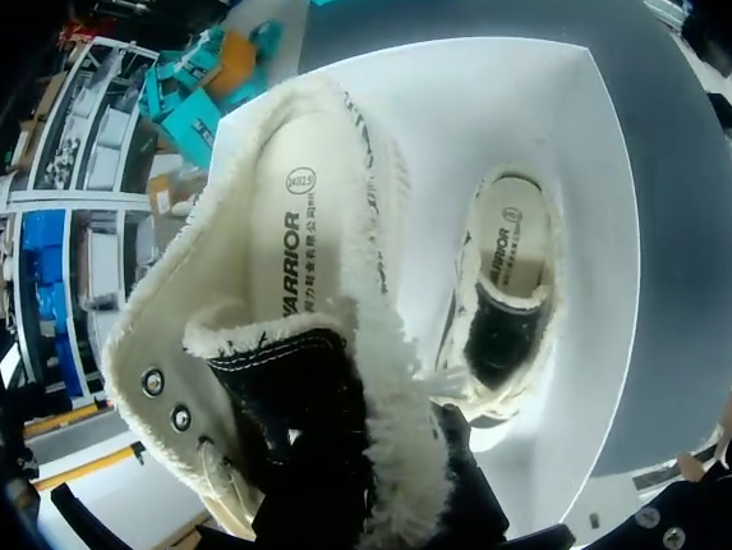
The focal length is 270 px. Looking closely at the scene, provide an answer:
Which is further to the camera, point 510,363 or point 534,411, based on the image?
point 534,411

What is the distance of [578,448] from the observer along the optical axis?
0.362ft

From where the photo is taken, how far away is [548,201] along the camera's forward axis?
18.2 cm

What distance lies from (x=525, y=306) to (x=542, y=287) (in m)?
0.02

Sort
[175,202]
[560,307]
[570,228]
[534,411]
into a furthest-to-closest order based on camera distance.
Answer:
[175,202]
[534,411]
[570,228]
[560,307]

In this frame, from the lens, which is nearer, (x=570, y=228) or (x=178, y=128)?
(x=570, y=228)

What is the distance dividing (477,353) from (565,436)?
0.11 m

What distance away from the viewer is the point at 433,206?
25.6 centimetres

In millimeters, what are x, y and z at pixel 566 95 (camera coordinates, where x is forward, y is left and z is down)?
(128, -151, -141)

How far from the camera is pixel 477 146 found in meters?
0.23

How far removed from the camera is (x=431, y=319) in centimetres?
26.2

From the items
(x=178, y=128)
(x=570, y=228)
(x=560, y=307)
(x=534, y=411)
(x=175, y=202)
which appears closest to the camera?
(x=560, y=307)

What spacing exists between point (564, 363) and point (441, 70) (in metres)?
0.26

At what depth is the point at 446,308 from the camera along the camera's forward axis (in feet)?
0.83

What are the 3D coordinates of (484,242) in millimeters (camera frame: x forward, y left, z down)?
(214, -101, -28)

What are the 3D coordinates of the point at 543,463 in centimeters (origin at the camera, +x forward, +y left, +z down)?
(16.6, -16.6, 17.7)

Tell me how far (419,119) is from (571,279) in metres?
0.20

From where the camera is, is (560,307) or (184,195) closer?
(560,307)

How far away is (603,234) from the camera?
12.0cm

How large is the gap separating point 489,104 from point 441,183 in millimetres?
96

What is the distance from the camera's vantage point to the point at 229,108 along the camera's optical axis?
1169mm

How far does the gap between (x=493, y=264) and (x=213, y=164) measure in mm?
259

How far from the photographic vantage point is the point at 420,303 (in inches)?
10.45
